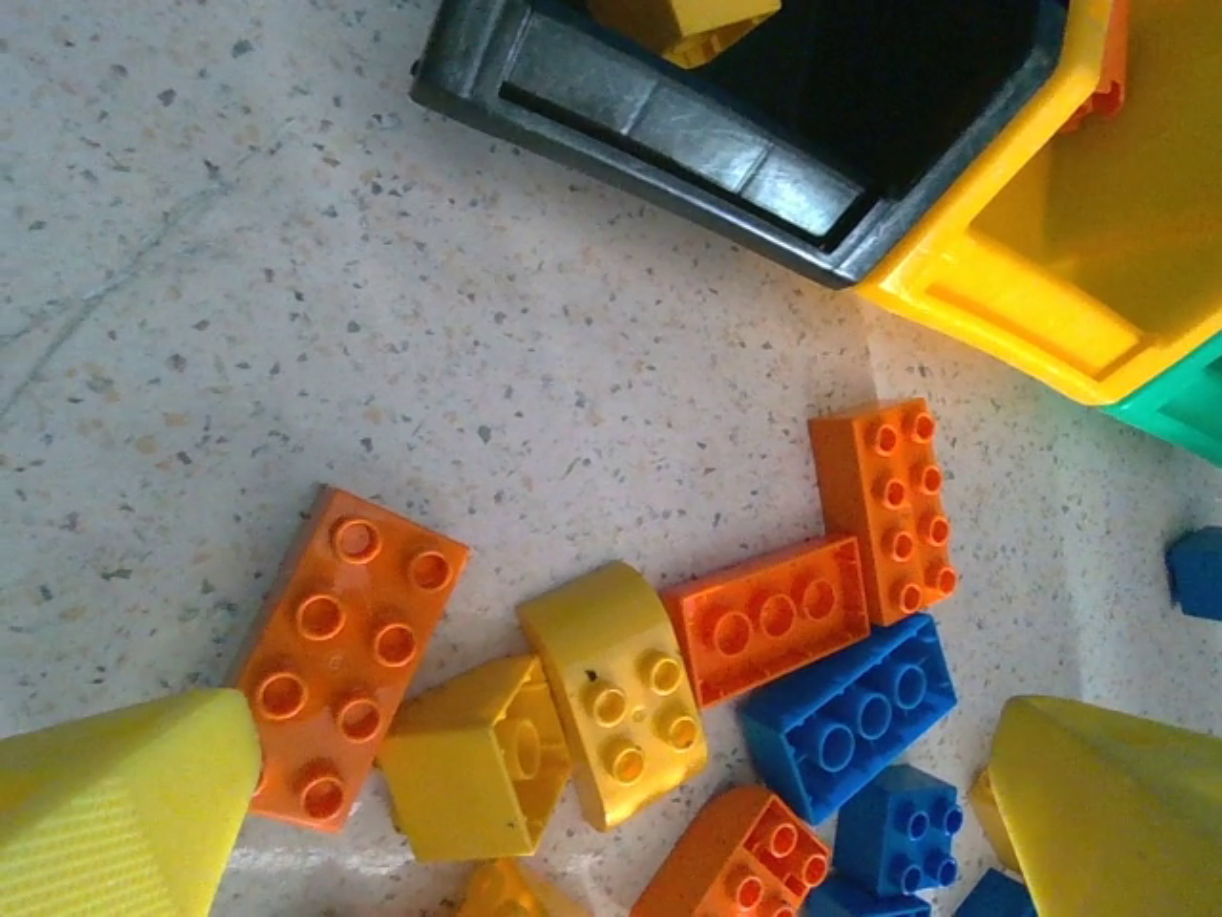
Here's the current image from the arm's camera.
Scanning the image like a line of English text, which would you come to first, the orange brick @ (367,577) or the blue block @ (825,726)?

The orange brick

Is a small leftward camera yaw a good way to centre the orange brick @ (367,577)?

Yes

If the image is revealed gradually from the bottom up, which of the blue block @ (825,726) or the orange brick @ (367,577) appears first?

The blue block

